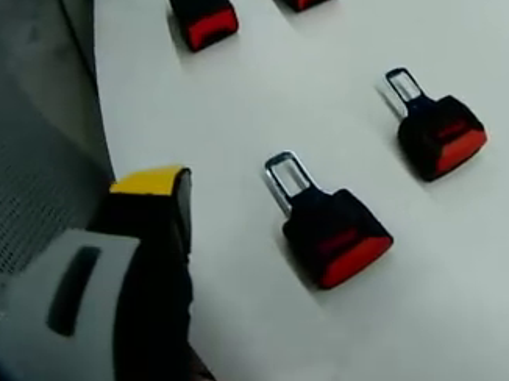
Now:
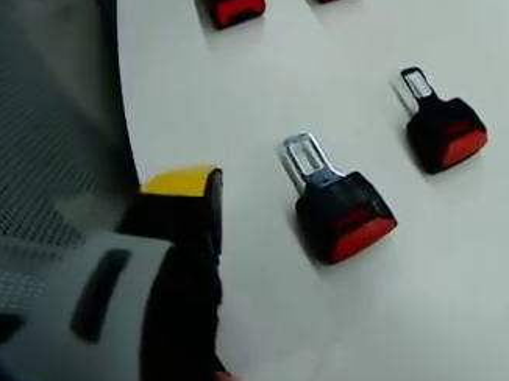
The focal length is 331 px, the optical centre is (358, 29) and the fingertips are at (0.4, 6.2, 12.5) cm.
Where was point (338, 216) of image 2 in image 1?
[328, 238]
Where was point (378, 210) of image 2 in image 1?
[371, 228]
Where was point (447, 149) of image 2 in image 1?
[441, 153]
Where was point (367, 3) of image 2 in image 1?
[345, 6]
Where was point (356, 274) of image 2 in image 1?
[354, 296]
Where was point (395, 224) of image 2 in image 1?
[391, 242]
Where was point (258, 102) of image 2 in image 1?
[237, 122]
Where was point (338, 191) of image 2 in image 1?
[326, 211]
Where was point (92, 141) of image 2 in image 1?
[83, 176]
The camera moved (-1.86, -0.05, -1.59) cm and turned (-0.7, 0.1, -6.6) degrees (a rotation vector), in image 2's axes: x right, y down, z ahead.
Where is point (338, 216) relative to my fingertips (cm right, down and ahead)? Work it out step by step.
Same point in image 1: (328, 238)
Lens distortion: too large to triangulate
Estimated depth ≈ 16.7 cm
Right of the camera ≈ -1.1 cm
Down from the camera ≈ 10.7 cm
From the fingertips = (right, down, depth) - fingertips = (-1.1, 10.7, 16.7) - (0.4, 6.2, 12.5) = (-1.5, 4.5, 4.2) cm
Between the fingers? no
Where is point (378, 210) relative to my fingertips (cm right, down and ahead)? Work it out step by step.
Same point in image 1: (371, 228)
Lens distortion: too large to triangulate
Estimated depth ≈ 17.6 cm
Right of the camera ≈ 1.2 cm
Down from the camera ≈ 10.8 cm
From the fingertips = (right, down, depth) - fingertips = (1.2, 10.8, 17.6) - (0.4, 6.2, 12.5) = (0.8, 4.6, 5.1) cm
Between the fingers? no
